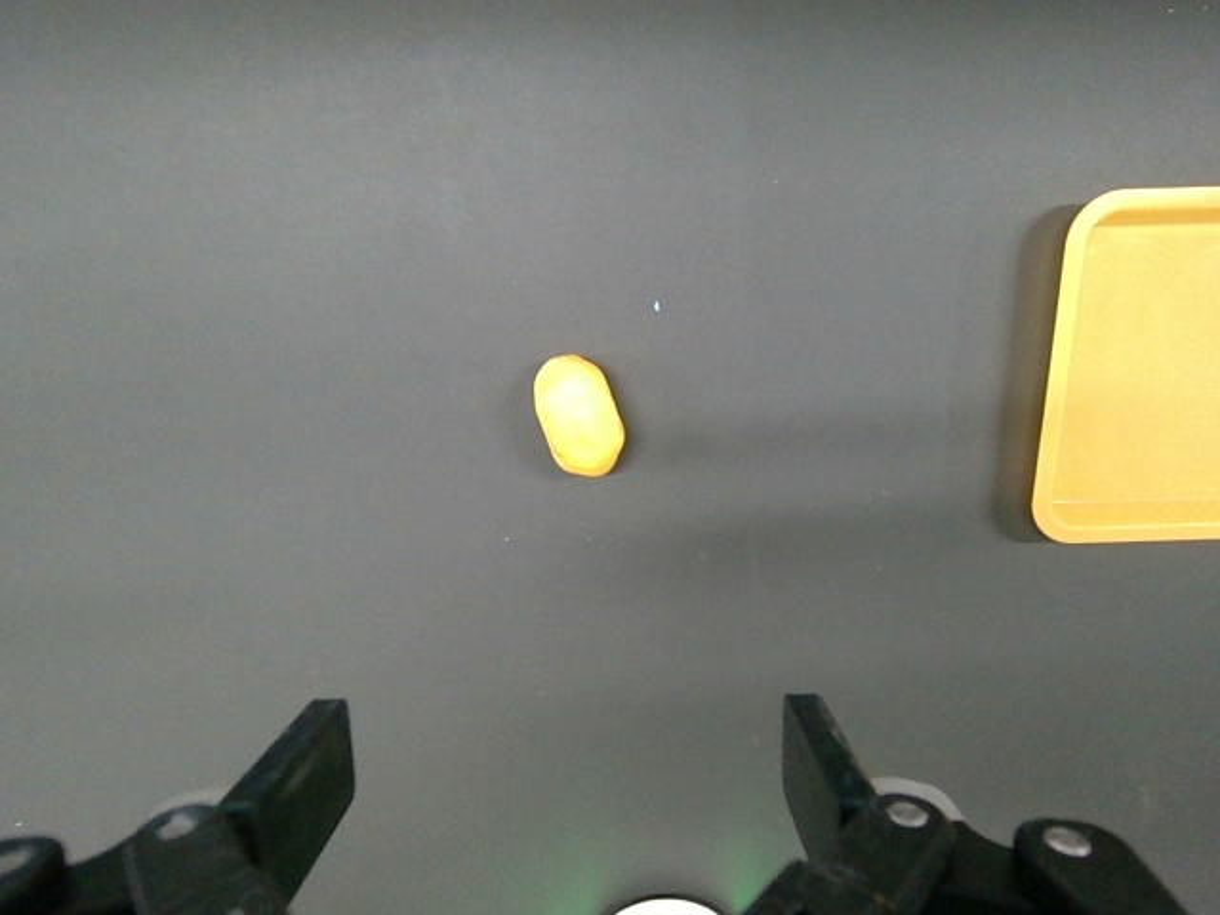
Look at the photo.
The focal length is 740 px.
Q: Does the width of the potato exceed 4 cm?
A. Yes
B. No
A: A. Yes
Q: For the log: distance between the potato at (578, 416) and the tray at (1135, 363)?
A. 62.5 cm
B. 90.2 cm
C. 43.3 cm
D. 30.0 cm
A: C. 43.3 cm
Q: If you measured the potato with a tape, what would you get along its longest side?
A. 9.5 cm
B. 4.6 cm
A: A. 9.5 cm
